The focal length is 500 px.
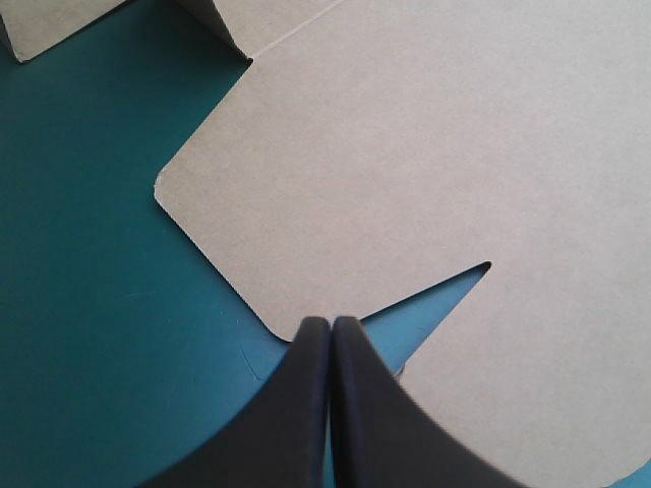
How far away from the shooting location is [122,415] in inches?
8.52

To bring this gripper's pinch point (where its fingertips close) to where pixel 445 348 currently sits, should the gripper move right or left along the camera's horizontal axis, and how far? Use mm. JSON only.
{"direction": "right", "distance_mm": 52}

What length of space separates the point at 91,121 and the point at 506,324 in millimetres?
243

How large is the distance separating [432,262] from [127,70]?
0.687ft

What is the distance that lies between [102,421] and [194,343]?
48 millimetres

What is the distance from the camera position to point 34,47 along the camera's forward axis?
1.012ft

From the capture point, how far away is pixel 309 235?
0.821ft

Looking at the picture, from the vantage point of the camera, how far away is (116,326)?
0.233 m

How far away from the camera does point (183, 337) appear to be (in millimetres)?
231

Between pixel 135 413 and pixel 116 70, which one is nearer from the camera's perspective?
pixel 135 413

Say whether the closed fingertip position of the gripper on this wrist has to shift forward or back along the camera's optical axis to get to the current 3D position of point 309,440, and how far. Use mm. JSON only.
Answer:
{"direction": "back", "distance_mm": 53}

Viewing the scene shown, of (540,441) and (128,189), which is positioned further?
(128,189)

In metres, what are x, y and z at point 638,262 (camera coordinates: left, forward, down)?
(-0.146, 0.236, 0.020)

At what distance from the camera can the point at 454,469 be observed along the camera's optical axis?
0.207 ft

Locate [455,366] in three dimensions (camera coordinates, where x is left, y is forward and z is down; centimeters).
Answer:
(-5.7, 22.1, 6.4)

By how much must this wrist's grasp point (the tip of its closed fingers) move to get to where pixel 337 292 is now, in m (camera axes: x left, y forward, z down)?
(-0.005, 0.115, 0.002)

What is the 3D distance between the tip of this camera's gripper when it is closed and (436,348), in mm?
116

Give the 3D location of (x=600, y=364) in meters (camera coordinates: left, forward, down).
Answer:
(-0.119, 0.219, 0.062)

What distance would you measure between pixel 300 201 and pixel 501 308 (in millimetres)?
110

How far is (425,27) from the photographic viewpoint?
309mm

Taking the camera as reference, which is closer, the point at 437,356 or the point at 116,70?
the point at 437,356

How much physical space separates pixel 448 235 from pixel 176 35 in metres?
0.205

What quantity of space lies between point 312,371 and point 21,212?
0.229 m

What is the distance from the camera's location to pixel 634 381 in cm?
21.5

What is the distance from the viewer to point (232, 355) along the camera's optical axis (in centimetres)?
22.7
